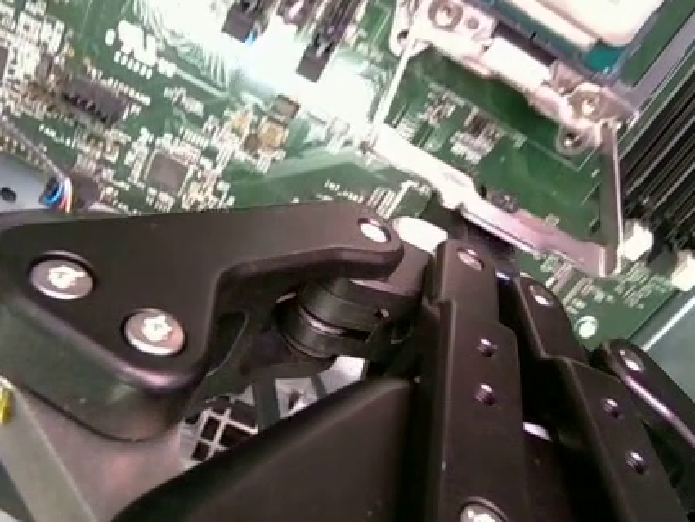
Q: Tell me how far it is between pixel x=661, y=310 and pixel x=617, y=17. Use inches.
A: 4.0 in
Q: Tell me how far it is between pixel x=180, y=490 and pixel x=538, y=285. Use inches.
A: 3.4 in
Q: Tell me how far it is between pixel x=381, y=221 and pixel x=149, y=102. Use inches.
A: 4.3 in
Q: Does pixel x=604, y=390 appear closer to the camera than pixel x=149, y=102 in this picture?
A: yes
Q: What is the distance between the camera and pixel x=381, y=221 (inches)?
A: 4.6 in
Q: If I'm looking through this camera, how far away is pixel x=661, y=310 (inches)?
A: 8.3 in
Q: Depth check: which is nearer the camera, pixel x=180, y=490 or pixel x=538, y=285?
A: pixel x=180, y=490
